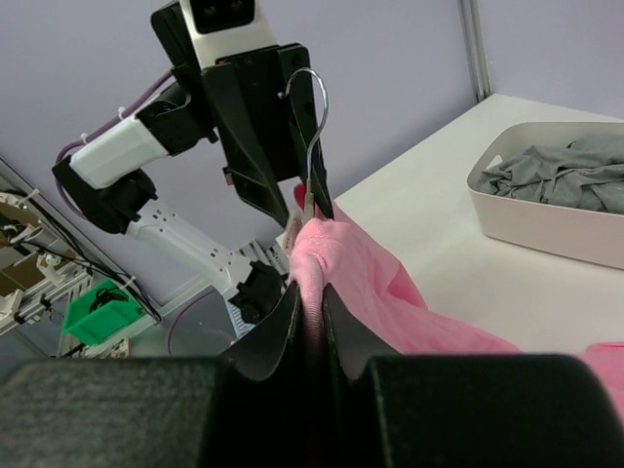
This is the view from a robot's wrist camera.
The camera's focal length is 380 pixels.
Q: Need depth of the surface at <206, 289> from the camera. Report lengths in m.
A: 0.917 meters.
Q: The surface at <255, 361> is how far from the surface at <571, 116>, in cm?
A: 97.2 centimeters.
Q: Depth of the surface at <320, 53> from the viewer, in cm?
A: 81.4 centimeters.
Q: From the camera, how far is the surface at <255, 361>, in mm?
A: 74 millimeters.
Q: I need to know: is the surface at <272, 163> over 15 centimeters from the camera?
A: Yes.
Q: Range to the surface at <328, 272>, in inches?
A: 5.4 inches.
